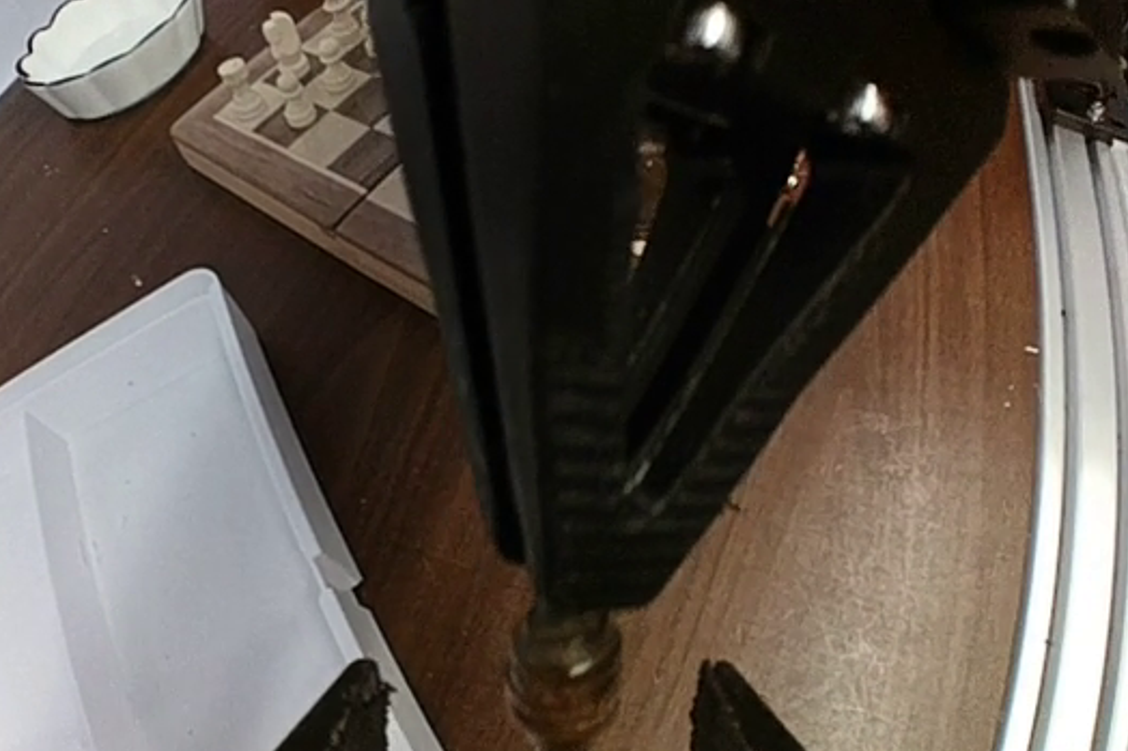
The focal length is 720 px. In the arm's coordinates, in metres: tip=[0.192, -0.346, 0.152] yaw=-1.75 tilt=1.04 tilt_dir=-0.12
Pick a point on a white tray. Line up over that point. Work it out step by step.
White tray: pixel (91, 607)
Going straight down, the gripper lands at: (542, 698)
Error right in the picture ≈ -0.186 m
Error up in the picture ≈ 0.029 m
Picture right, in the arm's axes = (cos(yaw), sin(yaw)) = (cos(-1.75), sin(-1.75)) = (-0.178, -0.984)
Picture up, in the arm's axes = (-sin(yaw), cos(yaw)) = (0.984, -0.178)
Move = error right × picture right + error up × picture up = -0.186 × (-0.178, -0.984) + 0.029 × (0.984, -0.178) = (0.062, 0.178) m
Target = tip + move = (0.192, -0.346) + (0.062, 0.178) = (0.254, -0.168) m
Distance to move = √(0.062² + 0.178²) = 0.188 m
Already lined up (within 0.02 m)? 0.188 ≥ 0.02, so no
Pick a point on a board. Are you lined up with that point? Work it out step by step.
Board: pixel (330, 177)
Going straight down, the gripper lands at: (542, 698)
Error right in the picture ≈ -0.107 m
Error up in the picture ≈ 0.222 m
Picture right, in the arm's axes = (cos(yaw), sin(yaw)) = (cos(-1.75), sin(-1.75)) = (-0.178, -0.984)
Picture up, in the arm's axes = (-sin(yaw), cos(yaw)) = (0.984, -0.178)
Move = error right × picture right + error up × picture up = -0.107 × (-0.178, -0.984) + 0.222 × (0.984, -0.178) = (0.237, 0.066) m
Target = tip + move = (0.192, -0.346) + (0.237, 0.066) = (0.429, -0.280) m
Distance to move = √(0.237² + 0.066²) = 0.246 m
Lined up (within 0.02 m)? 0.246 ≥ 0.02, so no
